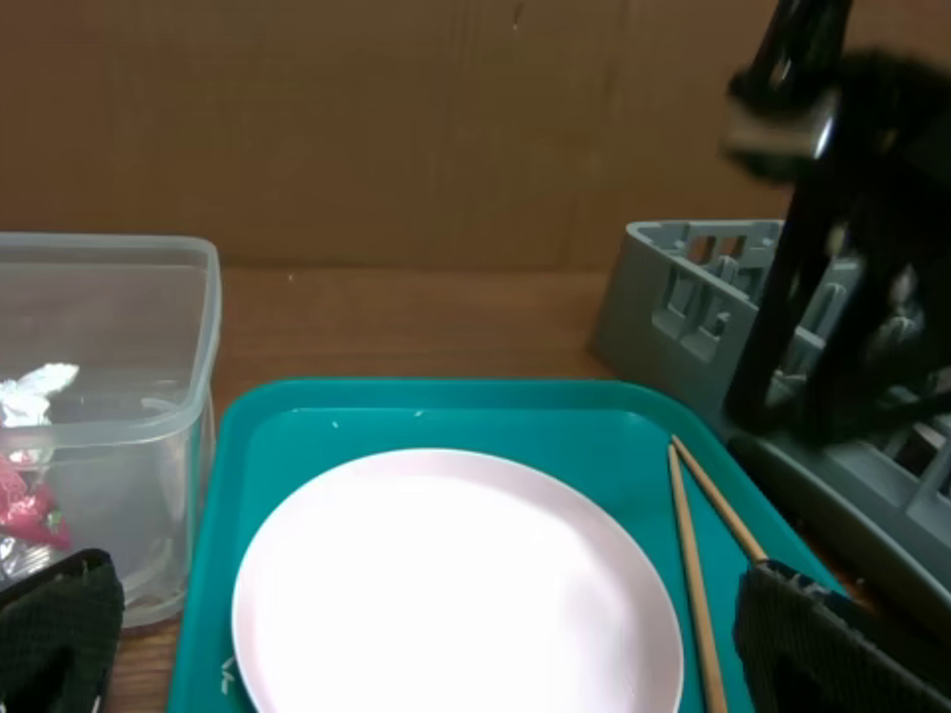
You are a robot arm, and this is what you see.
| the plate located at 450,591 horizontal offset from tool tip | 0.3 in right |
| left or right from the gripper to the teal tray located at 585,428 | Right |
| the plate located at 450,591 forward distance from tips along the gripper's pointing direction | 5.7 in |
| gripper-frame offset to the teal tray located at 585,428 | 3.9 in right / 6.1 in down / 11.4 in forward |
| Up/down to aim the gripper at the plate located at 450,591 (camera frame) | Down |
